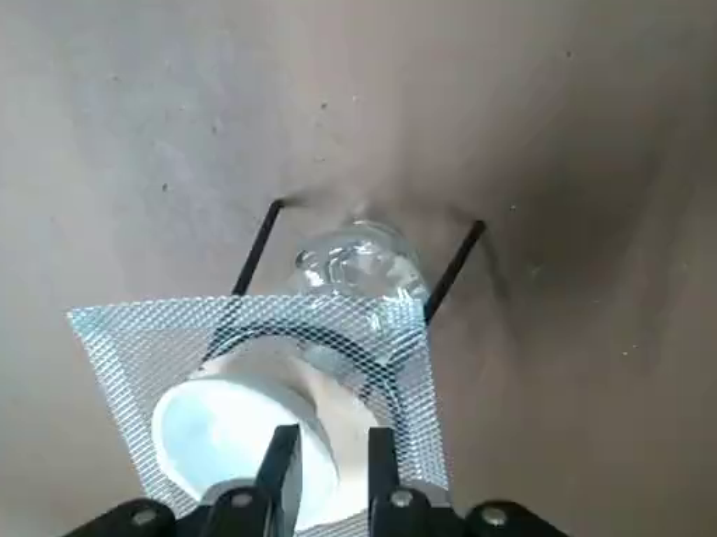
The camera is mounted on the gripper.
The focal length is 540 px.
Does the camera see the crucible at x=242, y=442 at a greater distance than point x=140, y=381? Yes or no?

no

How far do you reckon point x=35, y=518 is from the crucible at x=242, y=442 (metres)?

0.465

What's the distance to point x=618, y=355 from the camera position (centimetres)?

29.3

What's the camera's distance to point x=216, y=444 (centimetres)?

16.9

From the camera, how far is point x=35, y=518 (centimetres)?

50.5

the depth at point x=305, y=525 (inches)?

7.2

